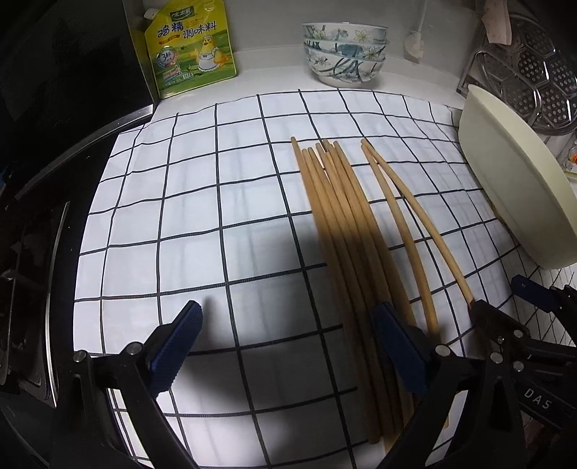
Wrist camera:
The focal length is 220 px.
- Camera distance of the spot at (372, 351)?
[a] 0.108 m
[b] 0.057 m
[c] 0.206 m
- a
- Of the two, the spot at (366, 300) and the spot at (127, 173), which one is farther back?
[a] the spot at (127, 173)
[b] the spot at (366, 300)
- a
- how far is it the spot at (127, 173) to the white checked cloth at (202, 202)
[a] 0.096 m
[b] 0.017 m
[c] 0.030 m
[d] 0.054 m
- a
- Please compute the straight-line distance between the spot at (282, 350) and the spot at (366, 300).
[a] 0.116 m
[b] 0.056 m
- b
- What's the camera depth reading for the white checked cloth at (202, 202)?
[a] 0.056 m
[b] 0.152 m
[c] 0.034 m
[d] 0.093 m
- b
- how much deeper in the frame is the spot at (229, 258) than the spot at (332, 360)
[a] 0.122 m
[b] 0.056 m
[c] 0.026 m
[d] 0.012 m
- c
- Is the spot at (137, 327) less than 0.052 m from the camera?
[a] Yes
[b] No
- b
